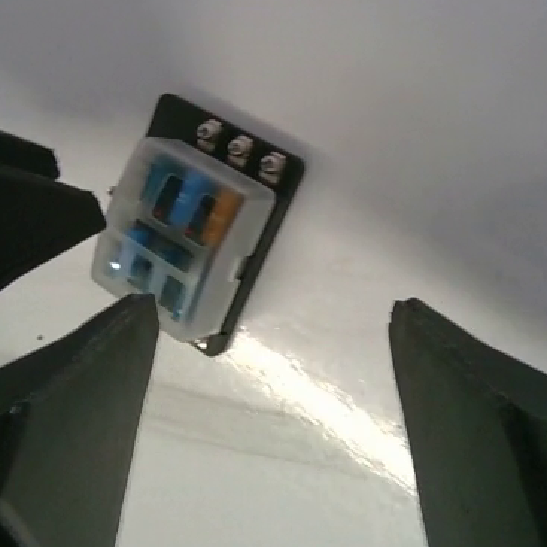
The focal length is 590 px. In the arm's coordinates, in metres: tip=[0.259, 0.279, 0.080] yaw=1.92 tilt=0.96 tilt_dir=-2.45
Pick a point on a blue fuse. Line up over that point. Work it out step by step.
Blue fuse: at (195, 185)
Where the gripper would land: (352, 288)
Offset right in the picture ≈ -0.046 m
Offset up in the picture ≈ 0.036 m
Picture right, in the arm's axes = (cos(yaw), sin(yaw)) = (cos(1.92), sin(1.92)) = (-0.342, 0.940)
Picture up, in the arm's axes = (-sin(yaw), cos(yaw)) = (-0.940, -0.342)
Move = offset right × picture right + offset up × picture up = -0.046 × (-0.342, 0.940) + 0.036 × (-0.940, -0.342) = (-0.018, -0.056) m
New position = tip + move = (0.259, 0.279) + (-0.018, -0.056) = (0.241, 0.223) m
Length of the move = √((-0.018)² + (-0.056)²) = 0.059 m
Lined up to begin with (within 0.02 m)? 0.059 ≥ 0.02, so no
